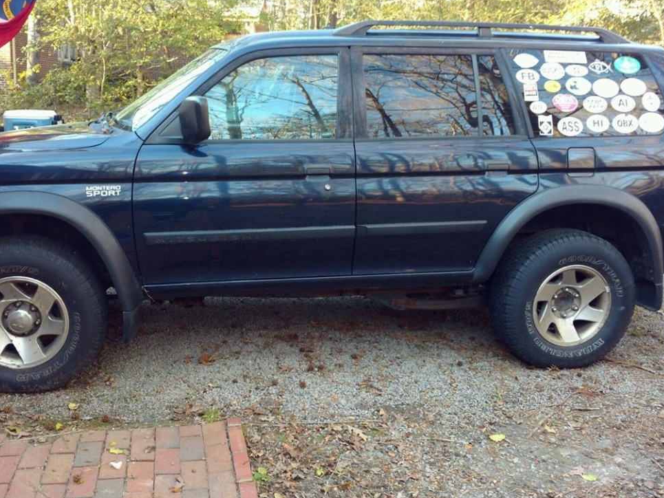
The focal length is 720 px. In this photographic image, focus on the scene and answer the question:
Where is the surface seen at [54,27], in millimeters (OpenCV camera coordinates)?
(-6040, -4808, 15347)

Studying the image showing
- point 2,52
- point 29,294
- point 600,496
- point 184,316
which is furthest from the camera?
point 2,52

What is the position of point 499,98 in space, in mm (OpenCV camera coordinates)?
(1010, -915, 4418)

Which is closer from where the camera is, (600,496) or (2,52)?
(600,496)

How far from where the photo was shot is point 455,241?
4.37 meters

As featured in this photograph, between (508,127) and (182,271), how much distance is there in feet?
6.95

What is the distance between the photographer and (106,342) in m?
4.69

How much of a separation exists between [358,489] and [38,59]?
20774 millimetres

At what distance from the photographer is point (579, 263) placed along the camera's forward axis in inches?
177

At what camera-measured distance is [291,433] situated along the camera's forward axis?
12.0 feet

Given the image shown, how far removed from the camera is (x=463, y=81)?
4.40 meters

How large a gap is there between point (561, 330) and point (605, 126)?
1.28 metres

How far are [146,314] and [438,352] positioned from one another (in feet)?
6.82

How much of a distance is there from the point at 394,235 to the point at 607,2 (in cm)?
1182

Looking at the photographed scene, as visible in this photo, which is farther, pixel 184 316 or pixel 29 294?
pixel 184 316

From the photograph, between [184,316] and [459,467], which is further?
[184,316]

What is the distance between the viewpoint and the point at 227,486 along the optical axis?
314 centimetres

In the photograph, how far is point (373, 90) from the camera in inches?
168

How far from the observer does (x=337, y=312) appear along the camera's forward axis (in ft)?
17.9

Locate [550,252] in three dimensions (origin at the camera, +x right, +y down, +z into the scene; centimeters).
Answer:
(132, 2, 446)

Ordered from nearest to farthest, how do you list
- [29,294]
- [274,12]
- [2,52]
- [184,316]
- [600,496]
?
1. [600,496]
2. [29,294]
3. [184,316]
4. [274,12]
5. [2,52]

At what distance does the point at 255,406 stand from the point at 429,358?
1.31m

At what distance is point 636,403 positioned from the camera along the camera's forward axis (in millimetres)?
4213
